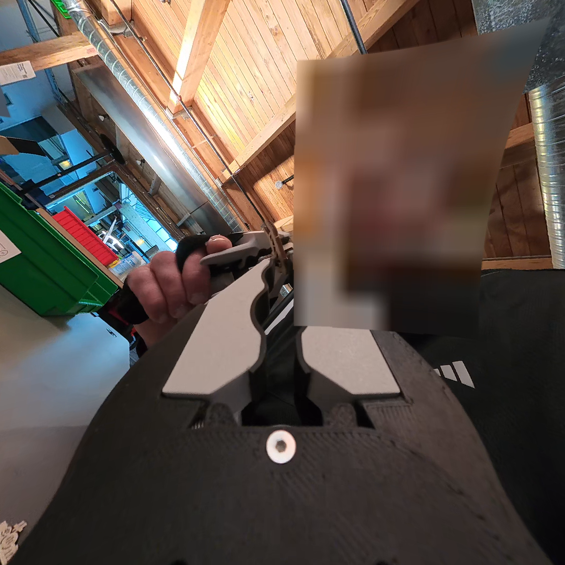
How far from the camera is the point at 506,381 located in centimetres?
20.8

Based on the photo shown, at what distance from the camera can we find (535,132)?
50.19 inches

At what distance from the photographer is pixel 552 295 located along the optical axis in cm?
25.2

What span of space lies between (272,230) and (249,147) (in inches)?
141.37

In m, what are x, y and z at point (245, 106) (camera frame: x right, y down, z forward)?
(-0.513, -2.422, 3.265)

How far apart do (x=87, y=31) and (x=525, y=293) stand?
516.4 cm

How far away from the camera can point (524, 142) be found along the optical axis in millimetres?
1630

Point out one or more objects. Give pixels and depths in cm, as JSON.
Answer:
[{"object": "green bin", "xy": [46, 259], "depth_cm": 39.1}]

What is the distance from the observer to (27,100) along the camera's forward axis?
15.207 ft

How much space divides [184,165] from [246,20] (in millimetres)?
1959

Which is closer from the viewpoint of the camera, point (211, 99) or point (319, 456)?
point (319, 456)

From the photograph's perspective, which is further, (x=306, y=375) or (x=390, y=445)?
(x=306, y=375)

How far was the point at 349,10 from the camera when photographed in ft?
4.999

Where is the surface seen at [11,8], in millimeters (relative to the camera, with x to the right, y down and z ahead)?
(-4798, -4850, 4190)

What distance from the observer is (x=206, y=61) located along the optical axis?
3.145 meters

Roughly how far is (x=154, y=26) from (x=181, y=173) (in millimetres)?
1875

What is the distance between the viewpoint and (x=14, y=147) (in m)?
2.575
